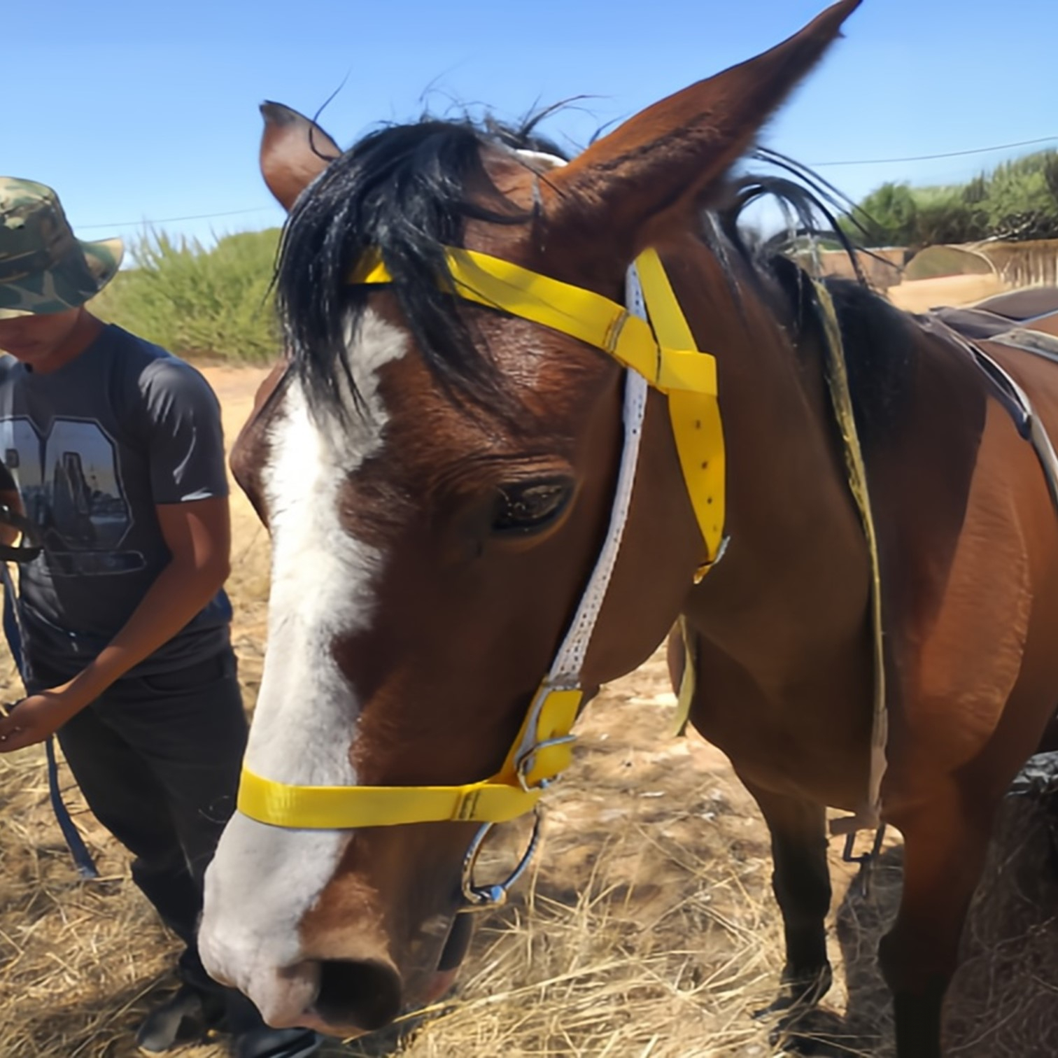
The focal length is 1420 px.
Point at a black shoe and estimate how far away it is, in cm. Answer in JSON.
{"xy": [175, 1021], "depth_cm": 369.2}
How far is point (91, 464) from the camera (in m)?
3.18
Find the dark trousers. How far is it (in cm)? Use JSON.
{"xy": [163, 780], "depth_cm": 341.1}
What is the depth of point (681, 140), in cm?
207.5
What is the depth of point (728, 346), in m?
2.32
